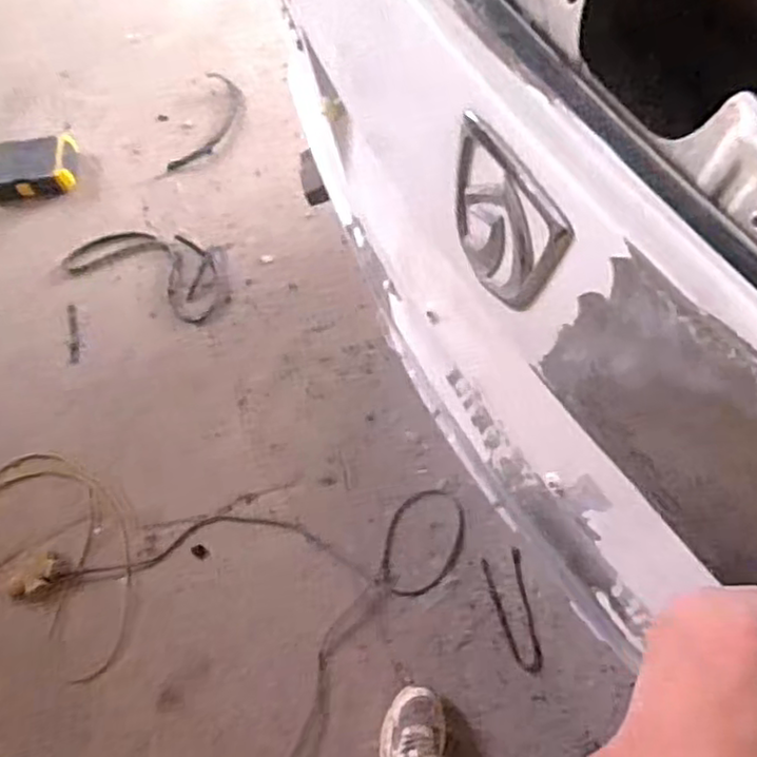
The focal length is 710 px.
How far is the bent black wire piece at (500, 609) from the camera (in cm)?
141.6
